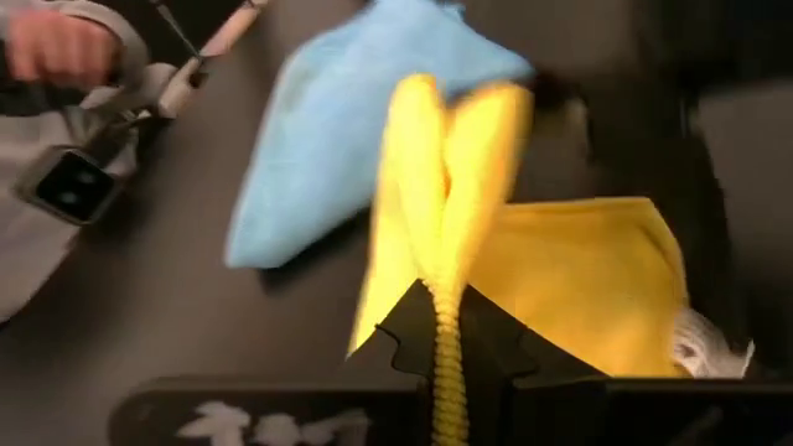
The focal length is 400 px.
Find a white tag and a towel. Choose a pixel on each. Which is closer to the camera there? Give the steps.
White tag: at (703, 354), depth ≈ 12.9 cm
Towel: at (312, 171), depth ≈ 21.8 cm
Compare the depths: 12.9 < 21.8
Answer: white tag
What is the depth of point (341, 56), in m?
0.28
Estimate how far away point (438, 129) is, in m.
0.12
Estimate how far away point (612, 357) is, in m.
0.14
